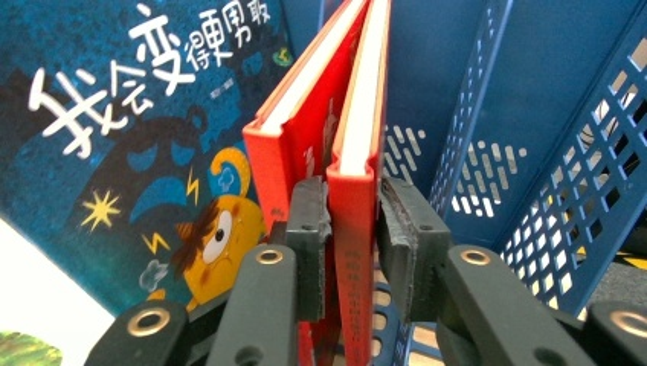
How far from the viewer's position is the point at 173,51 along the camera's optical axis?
0.546ft

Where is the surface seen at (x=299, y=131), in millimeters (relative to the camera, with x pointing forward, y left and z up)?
(85, 6, 13)

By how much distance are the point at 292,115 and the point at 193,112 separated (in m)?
0.125

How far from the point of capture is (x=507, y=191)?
11.75 inches

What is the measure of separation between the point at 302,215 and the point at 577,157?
0.229 m

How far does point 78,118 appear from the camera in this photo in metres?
0.130

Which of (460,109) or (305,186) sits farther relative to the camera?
(460,109)

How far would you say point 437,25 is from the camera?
0.228m

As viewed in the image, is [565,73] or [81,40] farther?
[565,73]

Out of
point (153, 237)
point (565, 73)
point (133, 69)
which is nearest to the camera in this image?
point (133, 69)

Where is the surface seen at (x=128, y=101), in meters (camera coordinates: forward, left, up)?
(0.148, 0.087, 0.037)

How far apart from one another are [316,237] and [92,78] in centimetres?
12.3

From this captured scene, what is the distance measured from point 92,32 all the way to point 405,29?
190 millimetres

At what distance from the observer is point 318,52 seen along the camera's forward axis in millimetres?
111

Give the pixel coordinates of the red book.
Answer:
[354, 199]

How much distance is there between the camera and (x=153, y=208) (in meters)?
0.167

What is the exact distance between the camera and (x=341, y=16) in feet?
0.530

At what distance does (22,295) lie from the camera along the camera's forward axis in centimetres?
32.2
